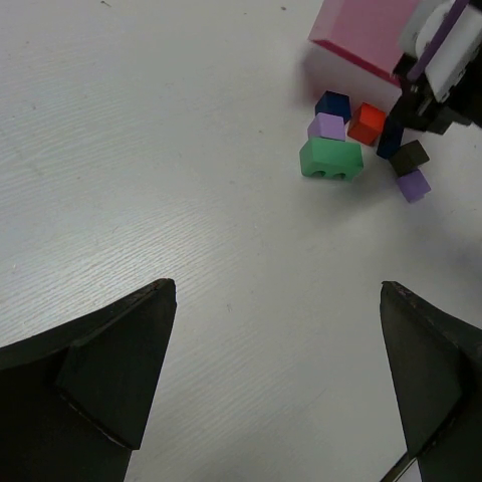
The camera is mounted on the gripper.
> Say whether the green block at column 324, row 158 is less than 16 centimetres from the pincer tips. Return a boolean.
false
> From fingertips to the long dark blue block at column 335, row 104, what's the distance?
approx. 33.0 centimetres
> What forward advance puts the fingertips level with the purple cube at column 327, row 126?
approx. 27.7 centimetres
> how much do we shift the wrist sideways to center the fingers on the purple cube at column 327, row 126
right by 4.3 centimetres
